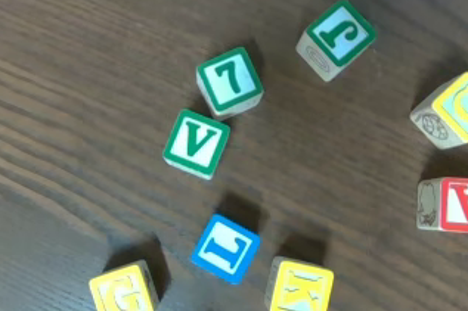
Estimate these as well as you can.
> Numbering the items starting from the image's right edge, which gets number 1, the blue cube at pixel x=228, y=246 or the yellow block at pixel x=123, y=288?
The blue cube
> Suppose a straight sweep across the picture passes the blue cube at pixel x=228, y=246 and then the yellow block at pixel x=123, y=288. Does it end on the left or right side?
Left
